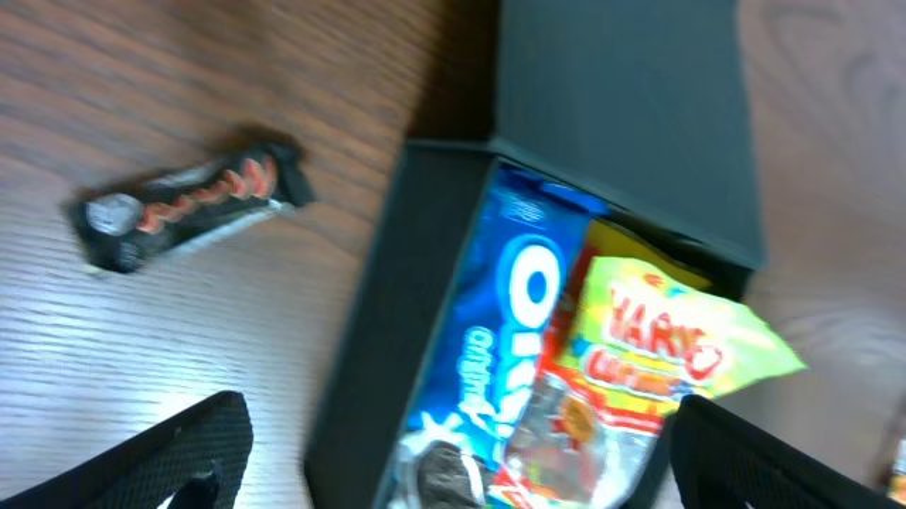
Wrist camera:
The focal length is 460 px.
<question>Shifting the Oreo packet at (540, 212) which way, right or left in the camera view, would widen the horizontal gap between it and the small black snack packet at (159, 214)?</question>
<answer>right</answer>
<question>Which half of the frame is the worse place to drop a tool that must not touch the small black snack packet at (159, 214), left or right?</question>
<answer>left</answer>
